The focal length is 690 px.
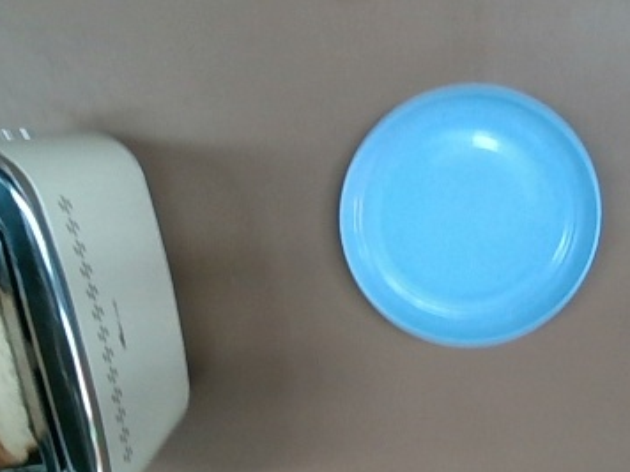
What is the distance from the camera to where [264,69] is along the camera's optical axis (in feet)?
1.76

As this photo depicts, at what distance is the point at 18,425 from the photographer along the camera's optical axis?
392 millimetres

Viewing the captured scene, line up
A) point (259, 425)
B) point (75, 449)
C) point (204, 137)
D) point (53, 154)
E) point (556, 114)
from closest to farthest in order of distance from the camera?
point (75, 449), point (53, 154), point (556, 114), point (204, 137), point (259, 425)

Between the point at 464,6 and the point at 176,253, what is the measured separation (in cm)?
29.7

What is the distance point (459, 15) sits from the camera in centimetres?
51.2

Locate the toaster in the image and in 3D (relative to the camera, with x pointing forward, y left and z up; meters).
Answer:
[119, 296], at (0.459, 0.125, -0.039)

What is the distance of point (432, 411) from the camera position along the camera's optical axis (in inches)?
22.38

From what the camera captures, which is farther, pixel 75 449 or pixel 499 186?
pixel 499 186

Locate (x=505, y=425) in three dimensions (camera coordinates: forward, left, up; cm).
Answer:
(56.3, -16.2, -16.1)

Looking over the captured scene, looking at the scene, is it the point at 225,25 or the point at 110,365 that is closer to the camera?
the point at 110,365

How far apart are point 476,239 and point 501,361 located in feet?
0.35

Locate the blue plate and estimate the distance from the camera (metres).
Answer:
[471, 214], 0.528 metres

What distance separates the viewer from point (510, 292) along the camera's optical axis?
53.3cm

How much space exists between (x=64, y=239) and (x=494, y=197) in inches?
12.04

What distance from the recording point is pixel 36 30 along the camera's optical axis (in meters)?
0.55

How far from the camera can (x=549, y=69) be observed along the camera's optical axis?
510 millimetres

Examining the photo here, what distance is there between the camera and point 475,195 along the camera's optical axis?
526 millimetres

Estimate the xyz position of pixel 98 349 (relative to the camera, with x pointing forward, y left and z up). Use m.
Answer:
(0.422, 0.127, -0.067)

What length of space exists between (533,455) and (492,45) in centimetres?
34.2
